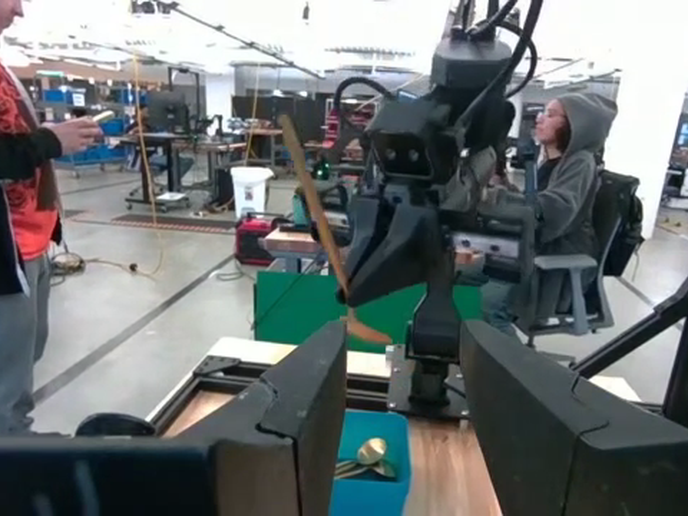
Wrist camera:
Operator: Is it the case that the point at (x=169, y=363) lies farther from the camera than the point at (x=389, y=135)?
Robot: yes
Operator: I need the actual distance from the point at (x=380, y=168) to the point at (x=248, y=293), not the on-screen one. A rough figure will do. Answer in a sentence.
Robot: Taking depth into account, the point at (x=380, y=168) and the point at (x=248, y=293) are 3.4 m apart.
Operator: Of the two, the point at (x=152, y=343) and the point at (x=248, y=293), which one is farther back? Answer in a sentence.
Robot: Comparing the point at (x=152, y=343) with the point at (x=248, y=293), the object at greater depth is the point at (x=248, y=293).
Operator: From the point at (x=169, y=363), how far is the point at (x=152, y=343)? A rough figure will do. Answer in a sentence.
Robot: Measured in 3D, the distance from the point at (x=169, y=363) to the point at (x=152, y=343) is 0.3 m.
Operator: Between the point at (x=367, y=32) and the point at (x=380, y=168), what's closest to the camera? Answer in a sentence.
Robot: Comparing how far the point at (x=367, y=32) and the point at (x=380, y=168) are from the camera, the nearer is the point at (x=380, y=168).
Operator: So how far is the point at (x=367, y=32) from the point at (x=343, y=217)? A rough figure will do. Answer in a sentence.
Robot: The point at (x=367, y=32) and the point at (x=343, y=217) sit about 5.1 m from each other.
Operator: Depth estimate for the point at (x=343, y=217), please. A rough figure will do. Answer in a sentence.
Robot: The point at (x=343, y=217) appears at a camera distance of 0.4 m.
